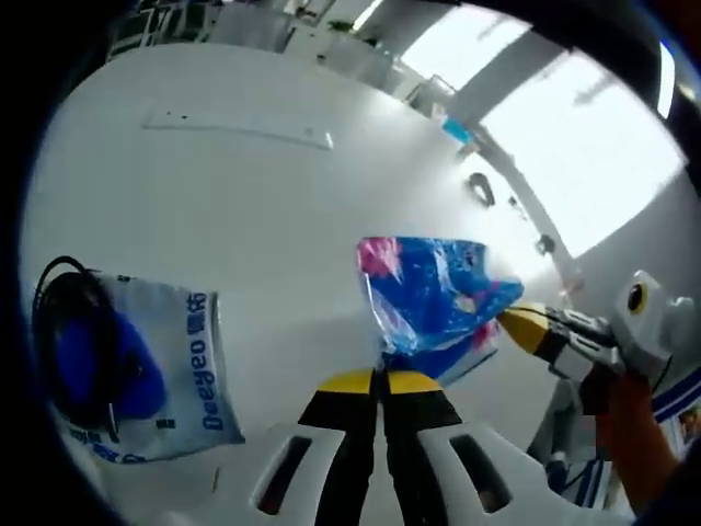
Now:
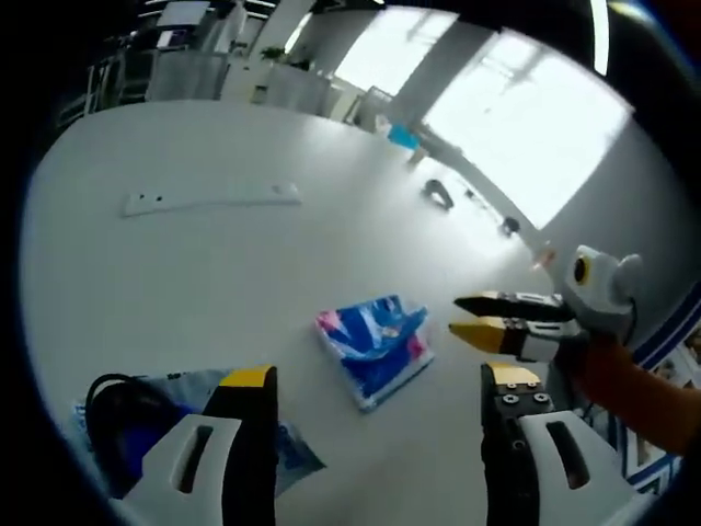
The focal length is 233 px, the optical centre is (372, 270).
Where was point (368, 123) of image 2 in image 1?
[425, 108]
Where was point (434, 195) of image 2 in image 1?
[477, 189]
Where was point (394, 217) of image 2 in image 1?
[432, 194]
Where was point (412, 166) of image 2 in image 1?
[460, 156]
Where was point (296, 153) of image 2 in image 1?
[341, 110]
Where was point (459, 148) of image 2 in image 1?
[511, 156]
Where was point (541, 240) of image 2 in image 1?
[572, 268]
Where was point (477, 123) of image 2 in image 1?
[533, 136]
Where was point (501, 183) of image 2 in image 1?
[545, 202]
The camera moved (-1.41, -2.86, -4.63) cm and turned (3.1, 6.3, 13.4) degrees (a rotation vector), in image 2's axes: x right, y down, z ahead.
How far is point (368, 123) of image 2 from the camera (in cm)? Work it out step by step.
In image 1: (425, 108)
Lens distortion: too large to triangulate
Estimated depth ≈ 134.9 cm
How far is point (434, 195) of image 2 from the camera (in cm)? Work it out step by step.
In image 1: (477, 189)
Lens distortion: too large to triangulate
Estimated depth ≈ 79.3 cm
